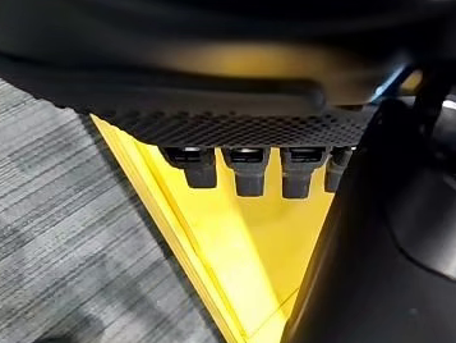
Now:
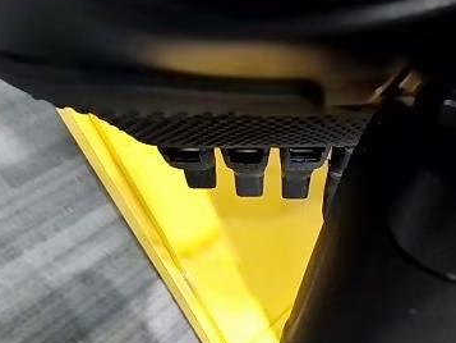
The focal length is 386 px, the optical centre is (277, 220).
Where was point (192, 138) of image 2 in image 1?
on the gripper
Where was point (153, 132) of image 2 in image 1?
on the gripper
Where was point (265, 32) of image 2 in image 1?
on the gripper
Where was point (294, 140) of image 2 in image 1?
on the gripper
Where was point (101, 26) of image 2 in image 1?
on the gripper
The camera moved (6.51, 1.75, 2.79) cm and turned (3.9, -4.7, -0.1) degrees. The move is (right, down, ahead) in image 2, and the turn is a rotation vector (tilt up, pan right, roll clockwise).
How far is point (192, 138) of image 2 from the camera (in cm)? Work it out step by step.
Match in image 1: it moves with the camera, so can't triangulate
Estimated depth ≈ 8.8 cm
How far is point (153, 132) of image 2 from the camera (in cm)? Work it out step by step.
Match in image 1: it moves with the camera, so can't triangulate
Estimated depth ≈ 8.2 cm
